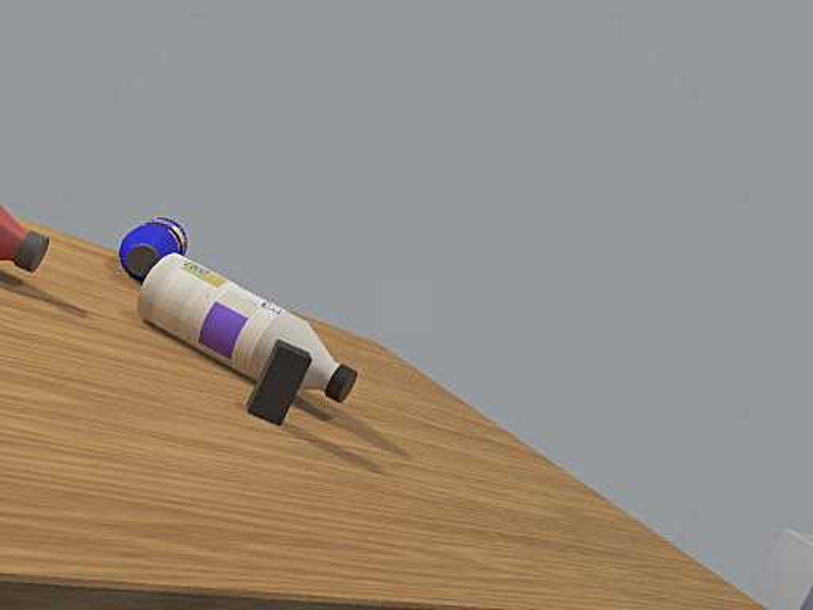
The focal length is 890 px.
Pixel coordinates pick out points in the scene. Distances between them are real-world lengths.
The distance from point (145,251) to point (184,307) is 155 millimeters.
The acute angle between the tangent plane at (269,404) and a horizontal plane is 90 degrees.
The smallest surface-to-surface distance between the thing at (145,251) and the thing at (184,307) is 75 millimeters.
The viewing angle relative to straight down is 85 degrees.
